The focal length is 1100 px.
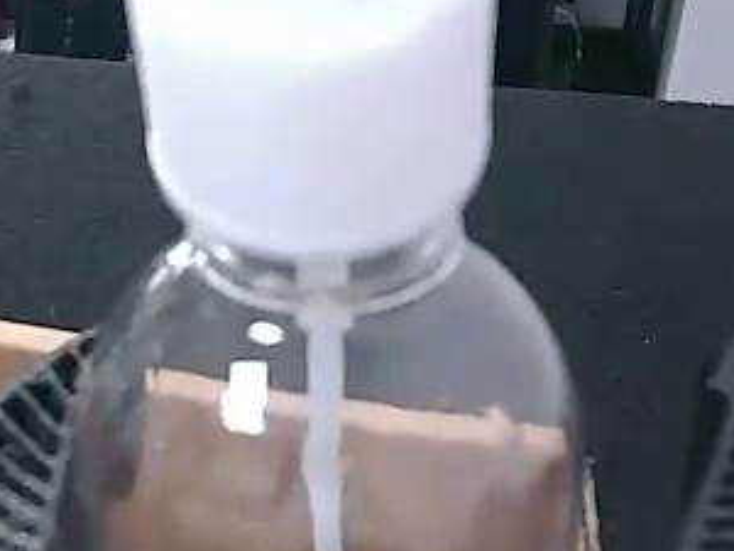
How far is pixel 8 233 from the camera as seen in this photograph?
0.246 meters

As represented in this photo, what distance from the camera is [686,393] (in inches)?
8.25

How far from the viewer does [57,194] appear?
0.258 metres

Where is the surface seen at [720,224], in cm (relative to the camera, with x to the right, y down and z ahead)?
(7.8, -1.2, 25.3)

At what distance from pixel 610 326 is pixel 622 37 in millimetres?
1654

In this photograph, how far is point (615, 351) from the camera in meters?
0.216

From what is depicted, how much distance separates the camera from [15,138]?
27.6 centimetres

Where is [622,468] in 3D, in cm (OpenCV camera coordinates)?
(4.3, 3.2, 19.5)

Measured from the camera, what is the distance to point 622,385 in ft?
0.685

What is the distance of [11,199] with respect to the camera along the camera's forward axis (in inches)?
10.05

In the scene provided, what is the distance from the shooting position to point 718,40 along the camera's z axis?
1.678 m
